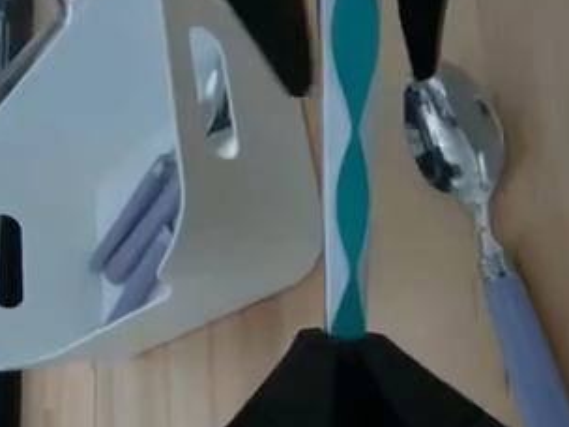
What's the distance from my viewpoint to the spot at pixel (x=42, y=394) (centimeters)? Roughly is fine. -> 42
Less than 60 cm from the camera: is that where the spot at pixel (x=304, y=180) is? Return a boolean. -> True
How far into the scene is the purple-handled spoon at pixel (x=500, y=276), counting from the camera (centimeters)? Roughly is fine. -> 19
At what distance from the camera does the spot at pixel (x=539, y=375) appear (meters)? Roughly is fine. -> 0.18
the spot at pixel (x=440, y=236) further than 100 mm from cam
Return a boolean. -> True
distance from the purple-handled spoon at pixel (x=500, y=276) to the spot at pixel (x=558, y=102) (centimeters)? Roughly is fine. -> 6
